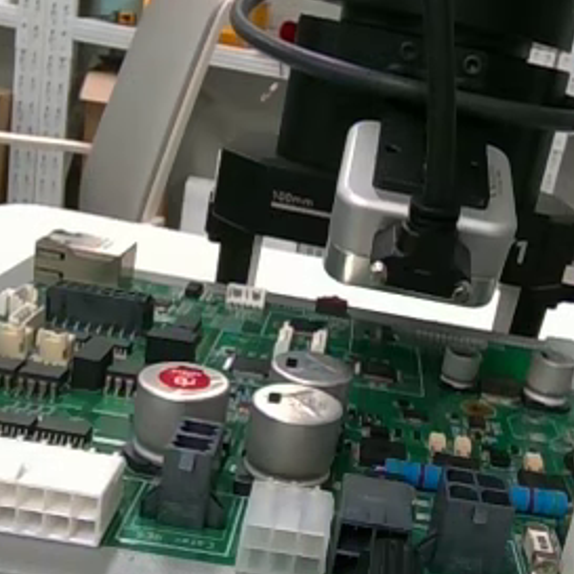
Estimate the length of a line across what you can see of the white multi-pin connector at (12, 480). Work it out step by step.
Real span ≈ 1.6 cm
Edges: (5, 532), (19, 440)
Apparent span = √((19 − 5)² + (532 − 440)²) = 93 px
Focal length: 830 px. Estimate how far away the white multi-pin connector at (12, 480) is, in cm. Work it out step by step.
Depth = focal length × real span / apparent span = 830 × 1.6 / 93 = 14.3 cm
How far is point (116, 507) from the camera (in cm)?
14.0
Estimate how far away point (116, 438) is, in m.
0.17
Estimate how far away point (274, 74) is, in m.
2.45
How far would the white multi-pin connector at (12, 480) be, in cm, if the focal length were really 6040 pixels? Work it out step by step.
Depth = focal length × real span / apparent span = 6040 × 1.6 / 93 = 103.9 cm
